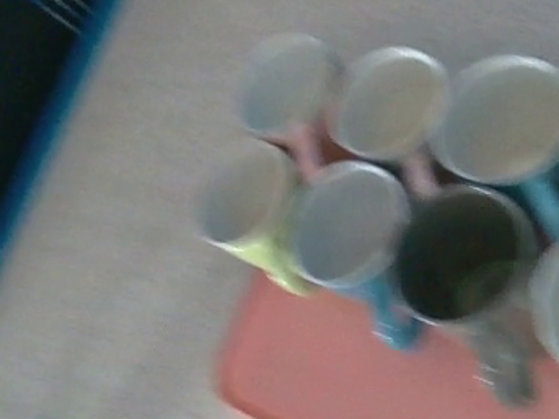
How far is point (59, 26) from where the picture was taken?
1. 46.9 centimetres
2. 169.8 centimetres
3. 323.1 centimetres
4. 89.3 centimetres
-> 4
Which one is more distant from the lens: point (79, 400) or point (39, 62)?
1. point (39, 62)
2. point (79, 400)
-> 1
What's the z-distance of point (289, 206) from the camera?
1. 20.8 centimetres
2. 43.5 centimetres
-> 2
Depth of point (305, 258) from the viewer?
1. 87.1 centimetres
2. 40.9 centimetres
3. 185.4 centimetres
-> 2
Okay, how far behind point (320, 294) does point (5, 64) sit?
1. 47.2 centimetres
2. 23.4 centimetres
3. 67.0 centimetres
4. 33.2 centimetres
-> 4
I'm wondering how far point (305, 258) is from point (79, 400).
1. 14.8 centimetres
2. 9.8 centimetres
3. 22.2 centimetres
4. 33.5 centimetres
-> 4
Estimate, in the real 3D scene, the distance from point (289, 206) to point (320, 294).
1. 5.1 centimetres
2. 10.5 centimetres
3. 21.5 centimetres
-> 2
